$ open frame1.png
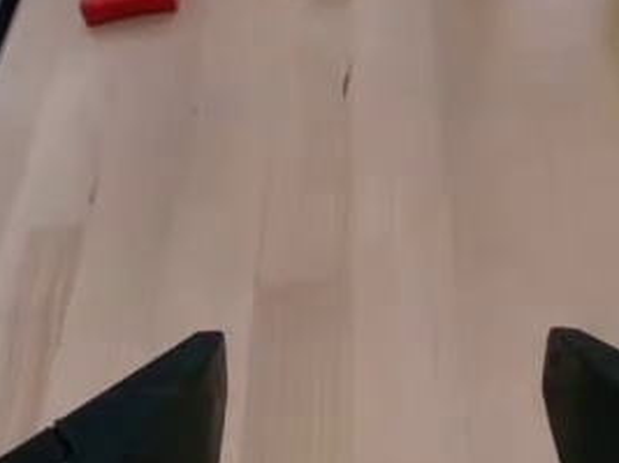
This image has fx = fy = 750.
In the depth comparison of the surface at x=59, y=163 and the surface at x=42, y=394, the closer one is the surface at x=42, y=394.
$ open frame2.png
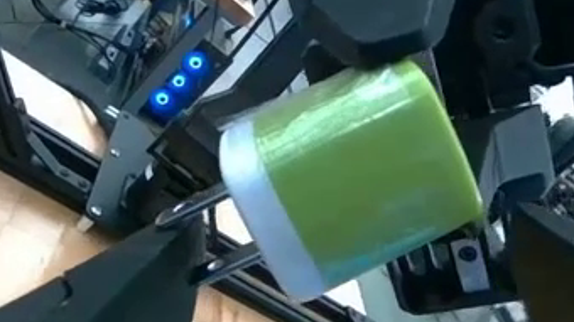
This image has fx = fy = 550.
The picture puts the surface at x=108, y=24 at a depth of 104.6 in.
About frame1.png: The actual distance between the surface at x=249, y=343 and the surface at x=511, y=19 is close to 9.5 in.
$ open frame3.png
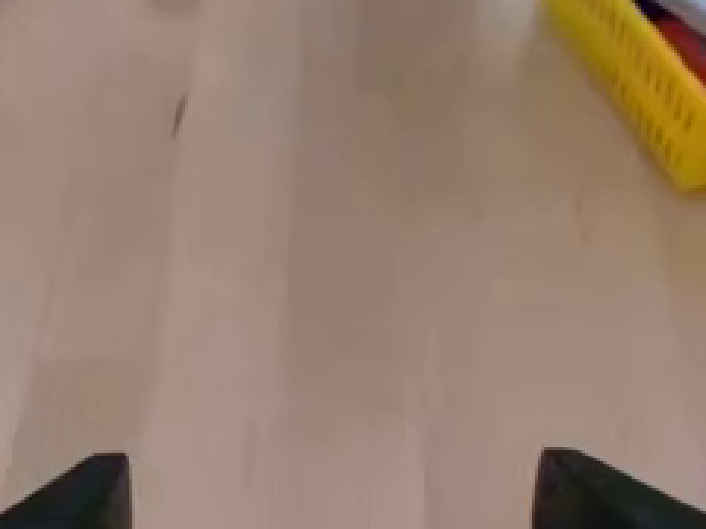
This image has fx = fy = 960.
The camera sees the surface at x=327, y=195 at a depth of 15.4 in.
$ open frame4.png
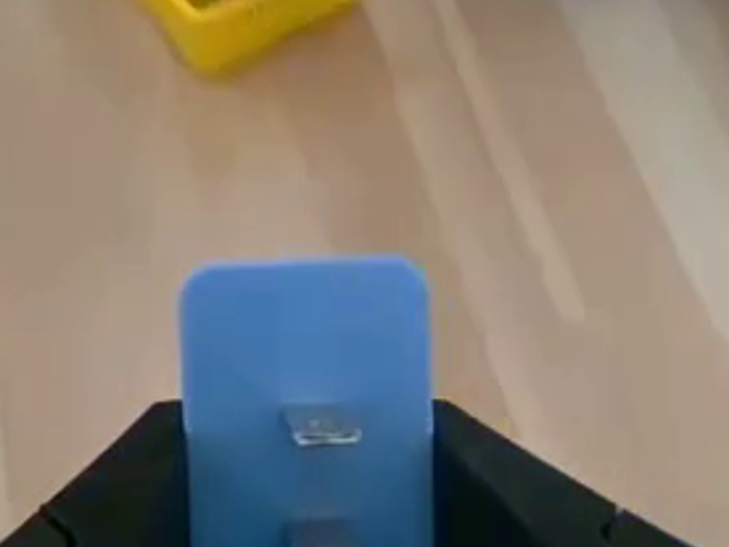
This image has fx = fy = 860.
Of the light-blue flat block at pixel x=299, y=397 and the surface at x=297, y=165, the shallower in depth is the light-blue flat block at pixel x=299, y=397.
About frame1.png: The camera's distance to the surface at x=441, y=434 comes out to 11.9 in.
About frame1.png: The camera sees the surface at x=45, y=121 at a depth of 17.8 in.
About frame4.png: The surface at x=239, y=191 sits 14.2 in from the camera.
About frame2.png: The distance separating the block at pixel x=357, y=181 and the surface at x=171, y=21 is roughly 106.1 in.
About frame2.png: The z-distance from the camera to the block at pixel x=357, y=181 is 3.7 in.
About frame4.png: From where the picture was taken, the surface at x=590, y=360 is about 13.7 in away.
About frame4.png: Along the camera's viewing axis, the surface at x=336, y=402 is 3.7 in out.
